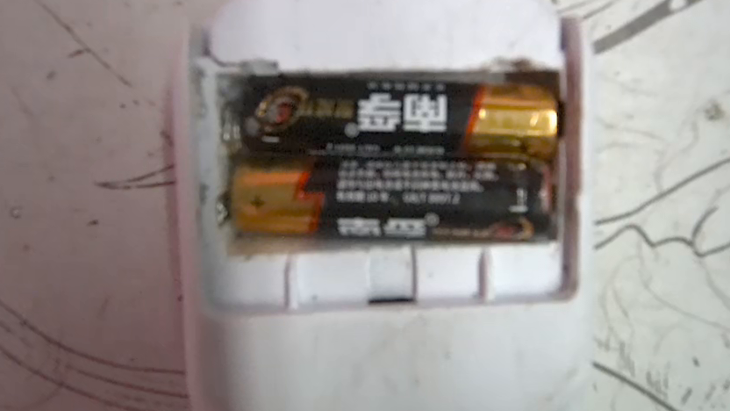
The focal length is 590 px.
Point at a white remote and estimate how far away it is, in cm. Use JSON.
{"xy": [384, 404], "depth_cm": 8.1}
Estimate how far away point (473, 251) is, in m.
0.082
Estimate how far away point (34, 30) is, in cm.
9.3
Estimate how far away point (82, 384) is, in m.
0.098
